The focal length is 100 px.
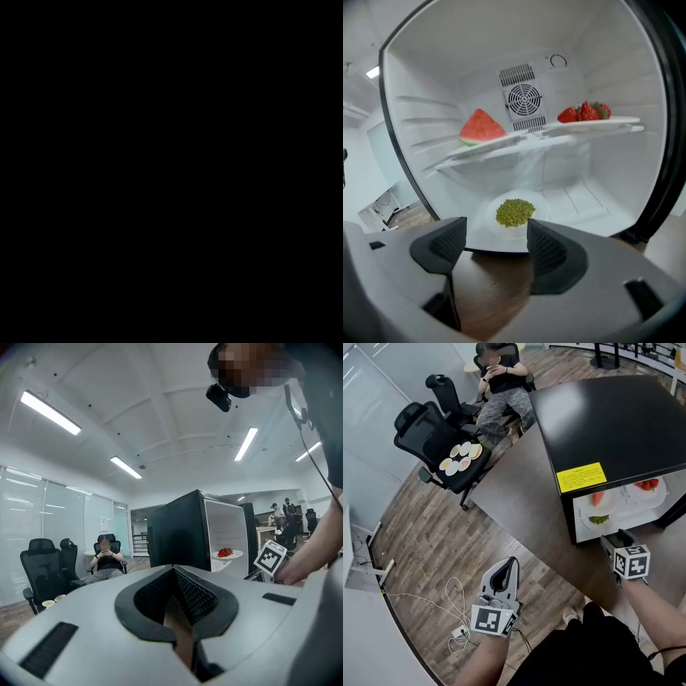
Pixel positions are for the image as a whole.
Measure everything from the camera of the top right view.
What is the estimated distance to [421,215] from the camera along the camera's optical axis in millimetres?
1524

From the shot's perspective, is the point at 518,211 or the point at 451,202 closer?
the point at 451,202

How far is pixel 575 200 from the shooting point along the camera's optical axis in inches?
9.45

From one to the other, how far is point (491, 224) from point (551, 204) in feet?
0.51

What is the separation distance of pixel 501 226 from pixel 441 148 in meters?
0.21

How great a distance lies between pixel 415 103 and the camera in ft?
0.33

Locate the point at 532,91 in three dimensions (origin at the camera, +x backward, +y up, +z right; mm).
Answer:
(-221, 203, 52)

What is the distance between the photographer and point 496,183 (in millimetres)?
337

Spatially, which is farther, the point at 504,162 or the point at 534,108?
the point at 504,162

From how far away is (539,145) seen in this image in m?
0.12

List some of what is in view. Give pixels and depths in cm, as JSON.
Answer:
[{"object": "watermelon slice", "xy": [483, 127], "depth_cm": 15.6}]

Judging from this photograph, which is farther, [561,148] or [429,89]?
[561,148]

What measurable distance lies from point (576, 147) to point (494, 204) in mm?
298

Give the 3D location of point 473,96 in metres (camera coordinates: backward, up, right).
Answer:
(-0.229, 0.211, -0.106)

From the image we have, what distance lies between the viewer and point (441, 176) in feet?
0.49

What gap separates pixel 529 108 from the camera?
0.788 feet

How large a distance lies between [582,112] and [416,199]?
351.3 cm

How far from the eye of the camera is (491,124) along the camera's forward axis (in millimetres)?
166
